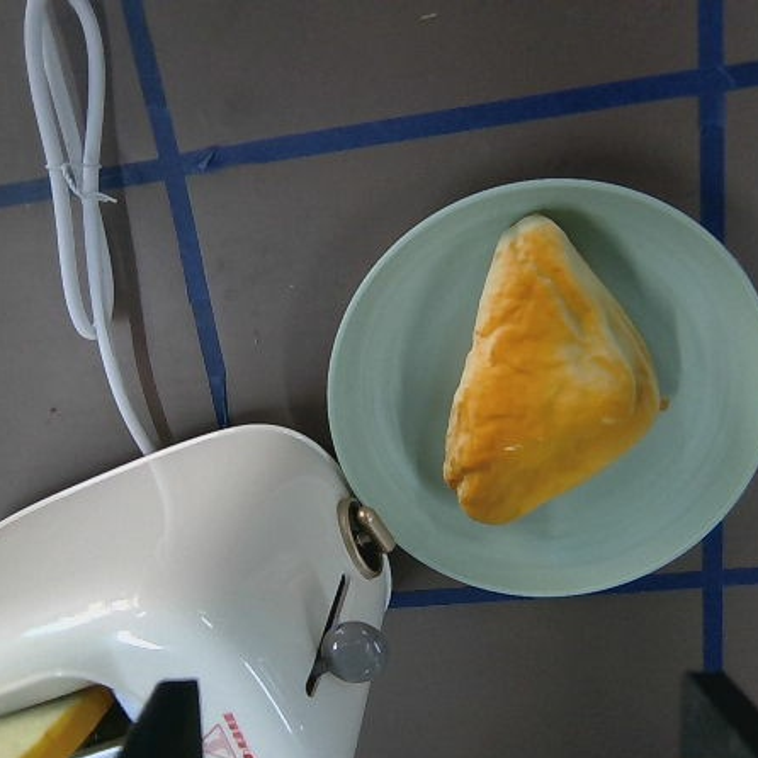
- What distance along the pointing axis separates the jaws from the round knob in cm? A rough figure will do. Answer in a sentence.
- I'd say 12 centimetres.
- What left-right shift would put the TCP in line with the round knob in cm? A rough figure will do. Tell me briefly.
- Roughly 2 centimetres to the left.
